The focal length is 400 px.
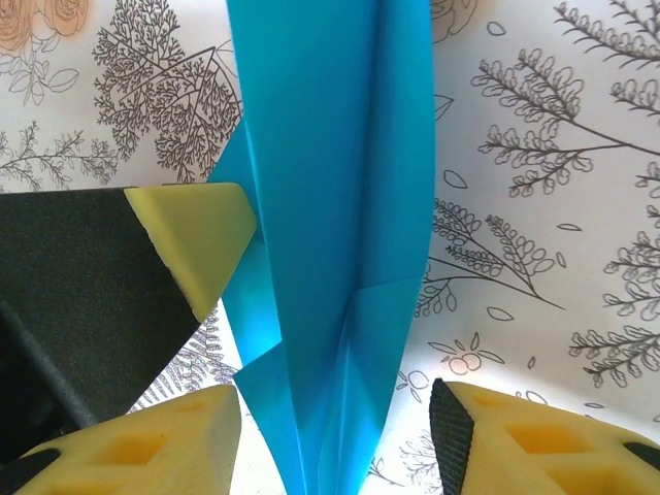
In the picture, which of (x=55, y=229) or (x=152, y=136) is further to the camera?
(x=152, y=136)

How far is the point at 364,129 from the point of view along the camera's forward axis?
0.100m

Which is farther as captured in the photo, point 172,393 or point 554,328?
point 172,393

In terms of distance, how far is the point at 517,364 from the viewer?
0.105m

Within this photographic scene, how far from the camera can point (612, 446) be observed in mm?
61

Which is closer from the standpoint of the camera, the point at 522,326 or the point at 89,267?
the point at 89,267

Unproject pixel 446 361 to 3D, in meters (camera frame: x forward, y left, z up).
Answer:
(0.113, -0.032, -0.032)

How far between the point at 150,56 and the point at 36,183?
3.59 inches

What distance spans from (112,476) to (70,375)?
1.34 inches

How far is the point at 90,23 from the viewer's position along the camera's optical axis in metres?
0.156

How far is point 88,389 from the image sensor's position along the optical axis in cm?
8.4

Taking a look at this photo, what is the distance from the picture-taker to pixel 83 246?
82 millimetres

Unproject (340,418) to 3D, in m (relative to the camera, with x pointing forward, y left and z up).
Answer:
(0.120, -0.002, -0.051)

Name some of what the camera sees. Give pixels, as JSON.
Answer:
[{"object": "plane", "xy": [330, 206]}]

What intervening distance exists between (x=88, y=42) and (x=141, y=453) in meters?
0.160

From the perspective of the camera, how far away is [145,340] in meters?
0.090

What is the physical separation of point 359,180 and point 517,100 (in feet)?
0.140

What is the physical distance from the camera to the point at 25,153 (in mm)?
186
